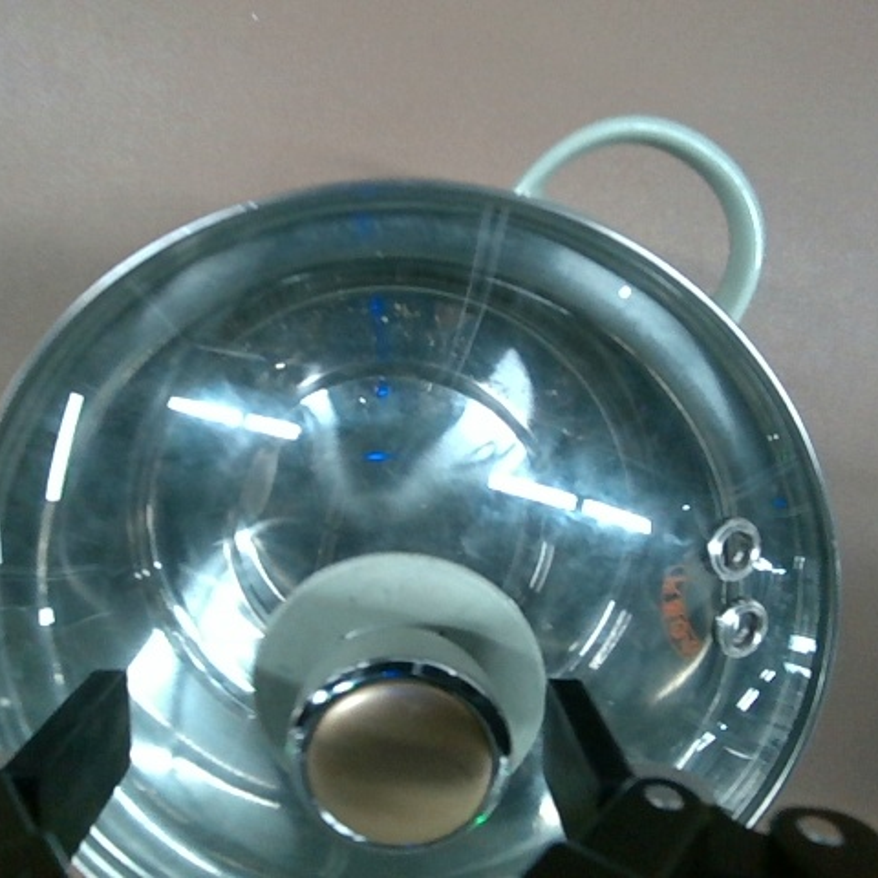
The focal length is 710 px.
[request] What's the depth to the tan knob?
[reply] Approximately 5.2 inches
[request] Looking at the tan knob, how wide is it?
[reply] Approximately 1.4 inches
